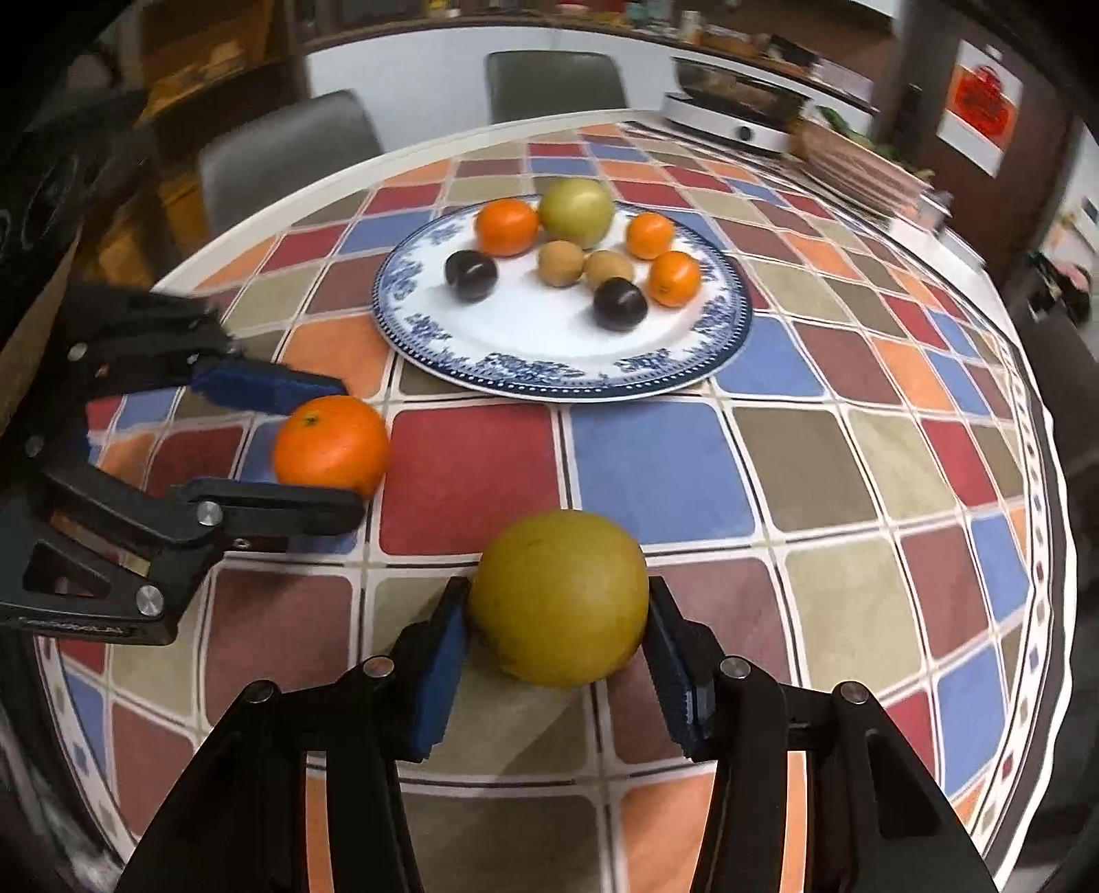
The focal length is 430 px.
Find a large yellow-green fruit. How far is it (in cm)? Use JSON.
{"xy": [558, 600], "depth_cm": 9.6}
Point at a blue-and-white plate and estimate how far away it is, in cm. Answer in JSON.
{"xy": [532, 342], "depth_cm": 19.6}
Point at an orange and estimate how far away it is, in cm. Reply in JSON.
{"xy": [334, 442], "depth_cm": 11.3}
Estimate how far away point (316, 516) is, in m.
0.106
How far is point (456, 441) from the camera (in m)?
0.169
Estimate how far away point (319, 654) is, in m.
0.121
